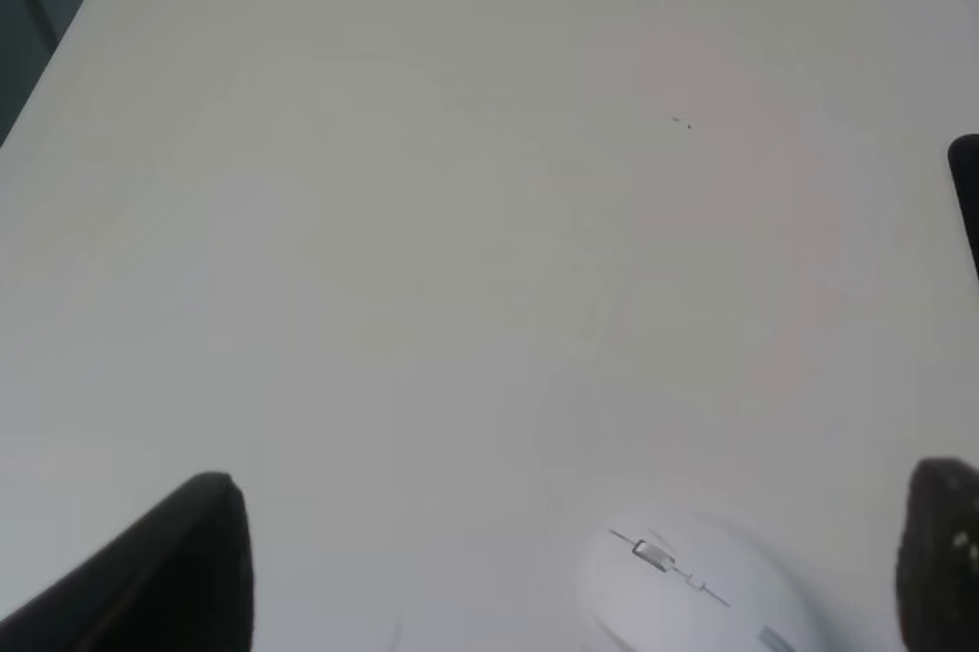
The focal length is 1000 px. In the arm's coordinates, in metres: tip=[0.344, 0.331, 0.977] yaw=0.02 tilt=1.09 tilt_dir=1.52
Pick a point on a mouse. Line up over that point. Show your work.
Mouse: pixel (703, 589)
Spot straight below the gripper: below the image
Error right in the image ≈ 0.083 m
Error up in the image ≈ 0.078 m
Image right, in the arm's axes = (cos(yaw), sin(yaw)) = (cos(0.02), sin(0.02)) = (1.000, 0.020)
Image up, in the arm's axes = (-sin(yaw), cos(yaw)) = (-0.020, 1.000)
Move = error right × image right + error up × image up = 0.083 × (1.000, 0.020) + 0.078 × (-0.020, 1.000) = (0.081, 0.080) m
New position = tip + move = (0.344, 0.331) + (0.081, 0.080) = (0.425, 0.411) m
Length of the move = √(0.081² + 0.080²) = 0.114 m
Already lined up (within 0.02 m)? 0.114 ≥ 0.02, so no
